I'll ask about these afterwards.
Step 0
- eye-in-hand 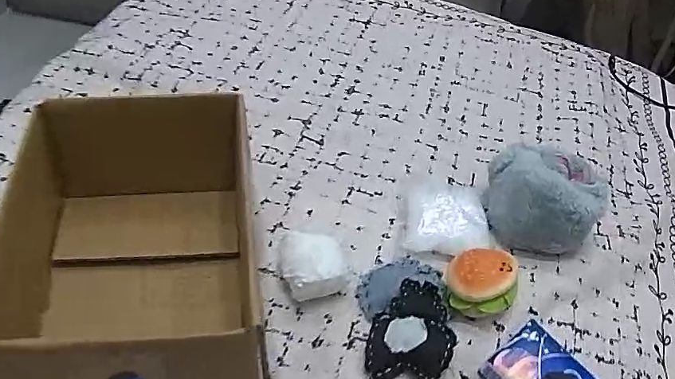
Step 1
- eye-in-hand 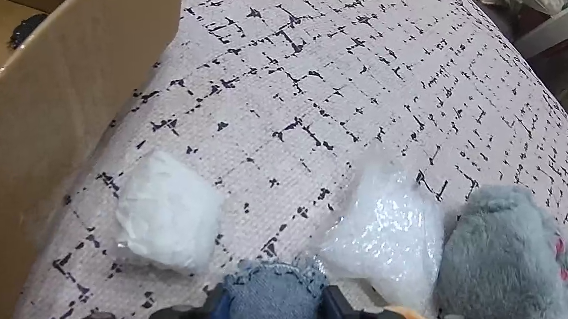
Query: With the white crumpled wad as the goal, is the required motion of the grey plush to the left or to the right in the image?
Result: Left
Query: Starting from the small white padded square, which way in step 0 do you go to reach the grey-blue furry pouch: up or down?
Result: Up
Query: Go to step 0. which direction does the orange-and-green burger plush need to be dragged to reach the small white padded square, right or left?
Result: Left
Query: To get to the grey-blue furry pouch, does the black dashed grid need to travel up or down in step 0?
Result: Down
